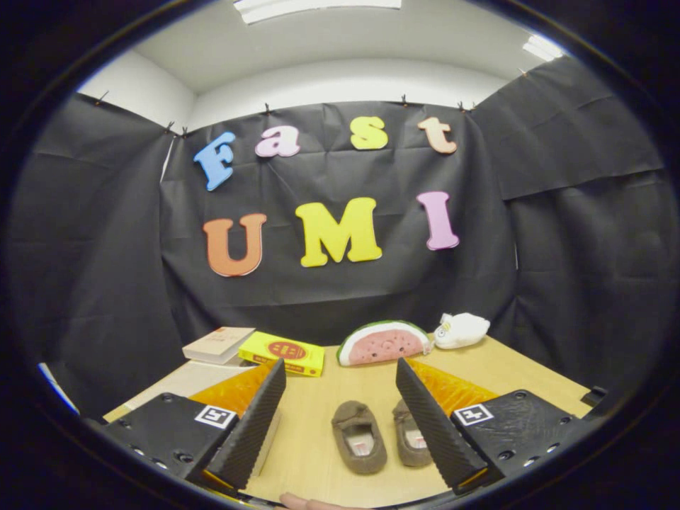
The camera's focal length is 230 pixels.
Q1. Depth to the surface at (409,293), please. Use a full sentence.
A1. The surface at (409,293) lies at roughly 952 millimetres from the camera.

Q2. distance from camera to the white plush toy at (461,329)? Use a full sentence.
A2. The white plush toy at (461,329) is at a depth of 606 millimetres.

Q3. Determine whether the surface at (440,308) is positioned farther from the camera than the watermelon plush at (382,345). Yes or no?
A3. yes

Q4. Report the depth value at the surface at (313,353). Use a full sentence.
A4. The surface at (313,353) lies at roughly 671 millimetres from the camera.

Q5. Find out if the yellow book at (282,352) is farther than 400 millimetres from the camera
Yes or no?
A5. yes

Q6. In three-dimensional space, how far apart are the watermelon plush at (382,345) and the white plush toy at (461,329)? Use a full sentence.
A6. The estimated distance from the white plush toy at (461,329) to the watermelon plush at (382,345) is 256 millimetres.

